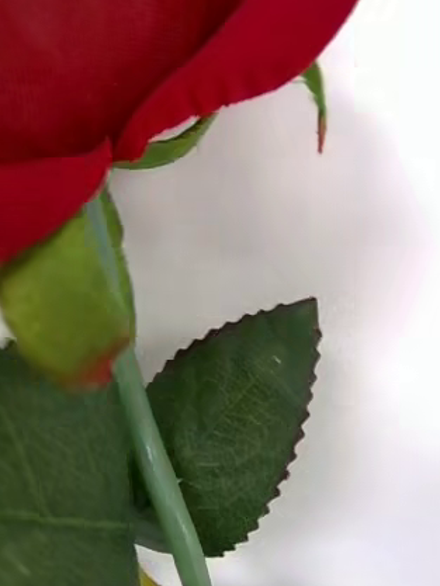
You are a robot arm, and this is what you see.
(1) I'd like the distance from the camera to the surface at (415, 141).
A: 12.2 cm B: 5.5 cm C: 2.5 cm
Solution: A
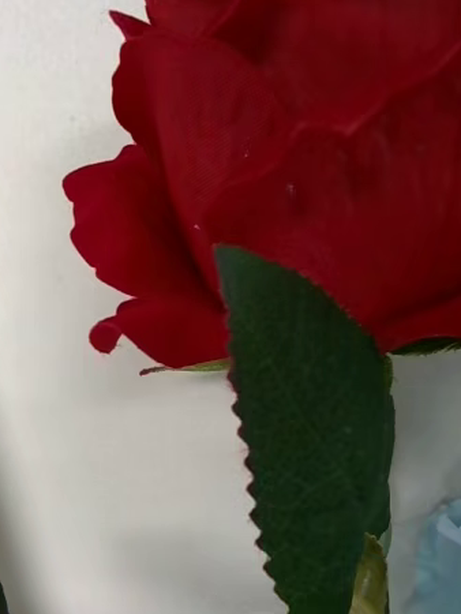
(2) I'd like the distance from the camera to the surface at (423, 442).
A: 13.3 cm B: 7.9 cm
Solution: A
